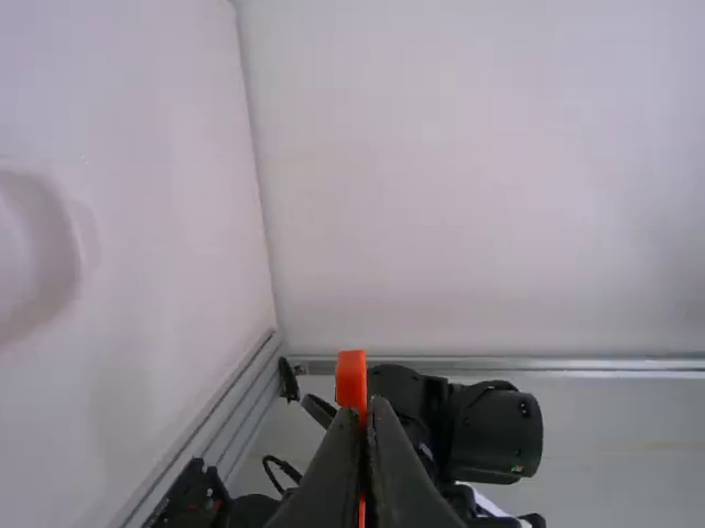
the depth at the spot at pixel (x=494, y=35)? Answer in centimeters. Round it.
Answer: 79
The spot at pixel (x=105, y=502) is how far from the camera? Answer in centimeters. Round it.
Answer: 47
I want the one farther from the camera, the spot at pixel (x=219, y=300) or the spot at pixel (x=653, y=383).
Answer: spot at pixel (x=653, y=383)
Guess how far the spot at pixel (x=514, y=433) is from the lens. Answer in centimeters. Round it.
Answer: 28
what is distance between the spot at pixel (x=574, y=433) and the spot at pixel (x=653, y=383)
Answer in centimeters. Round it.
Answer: 20
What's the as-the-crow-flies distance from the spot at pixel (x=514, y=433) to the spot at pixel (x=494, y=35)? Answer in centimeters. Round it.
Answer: 76
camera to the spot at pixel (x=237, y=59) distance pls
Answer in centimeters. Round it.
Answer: 86
